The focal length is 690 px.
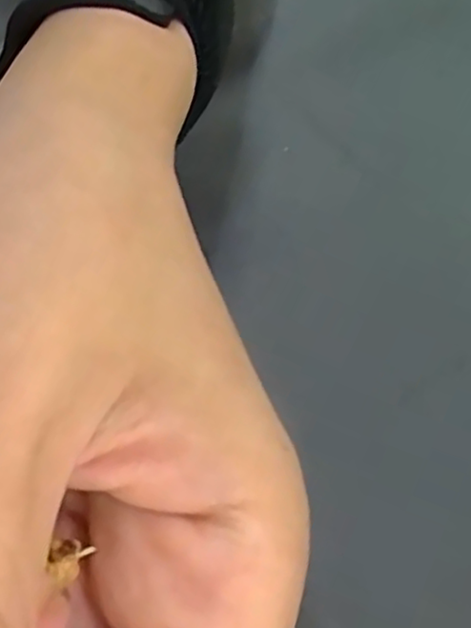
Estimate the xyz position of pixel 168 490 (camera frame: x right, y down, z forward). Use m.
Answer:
(-0.008, 0.022, 0.087)

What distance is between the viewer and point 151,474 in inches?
3.43

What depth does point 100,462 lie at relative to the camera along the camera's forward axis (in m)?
0.09

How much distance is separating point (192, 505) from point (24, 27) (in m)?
0.10

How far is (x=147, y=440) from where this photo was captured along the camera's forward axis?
8.7cm

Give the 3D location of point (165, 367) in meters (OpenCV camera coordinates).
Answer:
(-0.009, 0.007, 0.089)

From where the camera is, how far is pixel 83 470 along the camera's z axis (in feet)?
0.29

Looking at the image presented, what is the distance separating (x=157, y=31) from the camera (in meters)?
0.13

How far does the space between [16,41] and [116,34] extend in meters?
0.02

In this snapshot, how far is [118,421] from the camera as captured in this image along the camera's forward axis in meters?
0.09

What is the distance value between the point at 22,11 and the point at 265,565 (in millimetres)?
114

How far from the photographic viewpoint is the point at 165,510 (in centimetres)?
8.8

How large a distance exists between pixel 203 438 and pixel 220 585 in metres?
0.02

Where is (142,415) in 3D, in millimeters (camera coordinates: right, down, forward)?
(-12, 13, 87)

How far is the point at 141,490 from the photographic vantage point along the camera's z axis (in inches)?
3.44

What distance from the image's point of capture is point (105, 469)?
3.43 inches
